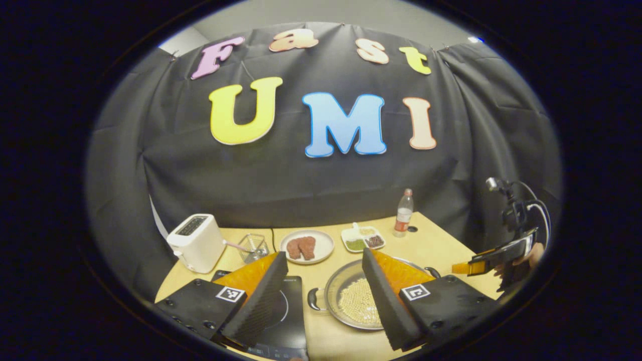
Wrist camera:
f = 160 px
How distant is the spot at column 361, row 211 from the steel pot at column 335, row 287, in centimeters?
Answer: 48cm
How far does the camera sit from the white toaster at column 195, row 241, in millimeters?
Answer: 371mm
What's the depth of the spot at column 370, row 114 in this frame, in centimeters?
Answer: 66cm
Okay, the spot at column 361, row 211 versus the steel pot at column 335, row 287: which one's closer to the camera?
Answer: the steel pot at column 335, row 287
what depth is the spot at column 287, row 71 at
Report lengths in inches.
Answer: 23in
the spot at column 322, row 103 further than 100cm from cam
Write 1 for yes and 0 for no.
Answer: 0
